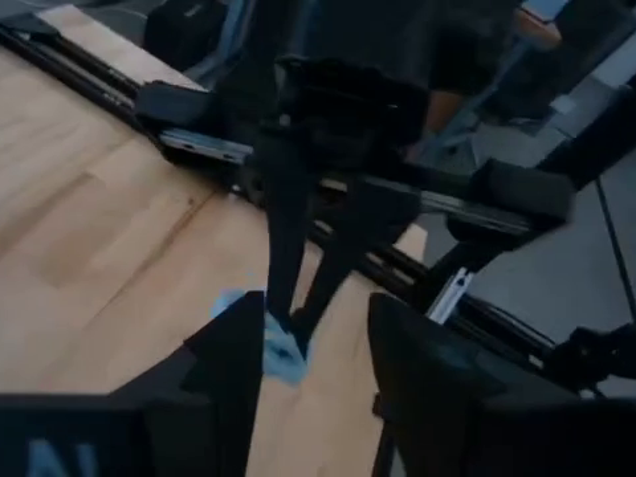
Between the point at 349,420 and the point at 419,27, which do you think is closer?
the point at 419,27

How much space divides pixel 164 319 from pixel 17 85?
0.404 metres

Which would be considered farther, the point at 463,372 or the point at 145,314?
the point at 145,314

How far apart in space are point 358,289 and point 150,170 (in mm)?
337

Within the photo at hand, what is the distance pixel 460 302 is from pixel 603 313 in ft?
8.231

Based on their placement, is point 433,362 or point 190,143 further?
point 190,143

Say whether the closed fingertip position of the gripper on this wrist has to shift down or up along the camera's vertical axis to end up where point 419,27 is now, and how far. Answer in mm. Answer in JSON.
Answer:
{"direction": "up", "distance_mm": 88}

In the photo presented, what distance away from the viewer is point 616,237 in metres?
3.394

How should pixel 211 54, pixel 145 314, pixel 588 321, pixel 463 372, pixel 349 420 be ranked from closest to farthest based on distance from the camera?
pixel 463 372 → pixel 145 314 → pixel 349 420 → pixel 211 54 → pixel 588 321

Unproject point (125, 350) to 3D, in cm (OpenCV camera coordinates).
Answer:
(-19.4, 11.3, 41.5)

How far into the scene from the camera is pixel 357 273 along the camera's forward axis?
2.100 feet

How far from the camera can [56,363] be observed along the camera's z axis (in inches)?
14.82

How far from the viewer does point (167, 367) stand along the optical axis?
0.066 m

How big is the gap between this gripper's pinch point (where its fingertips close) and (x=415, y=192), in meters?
0.085

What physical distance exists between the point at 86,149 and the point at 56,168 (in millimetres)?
55

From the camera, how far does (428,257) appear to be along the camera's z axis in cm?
72.7

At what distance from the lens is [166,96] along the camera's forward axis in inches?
7.10

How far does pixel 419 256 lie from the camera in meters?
0.716

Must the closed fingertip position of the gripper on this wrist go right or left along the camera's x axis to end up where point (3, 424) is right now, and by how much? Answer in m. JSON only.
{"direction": "left", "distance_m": 0.026}

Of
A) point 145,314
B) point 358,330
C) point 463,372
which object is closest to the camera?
point 463,372

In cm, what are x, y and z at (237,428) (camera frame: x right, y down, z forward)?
(-1.4, 3.2, 7.1)

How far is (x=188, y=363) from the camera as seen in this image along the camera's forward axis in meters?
0.067

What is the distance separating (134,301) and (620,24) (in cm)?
296.7

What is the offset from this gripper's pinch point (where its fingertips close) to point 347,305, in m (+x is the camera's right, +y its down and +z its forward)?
(0.039, 0.072, 0.485)

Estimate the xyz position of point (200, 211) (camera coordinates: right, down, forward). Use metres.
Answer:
(-0.160, -0.037, 0.574)

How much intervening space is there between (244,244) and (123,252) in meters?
0.157

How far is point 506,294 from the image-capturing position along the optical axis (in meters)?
2.343
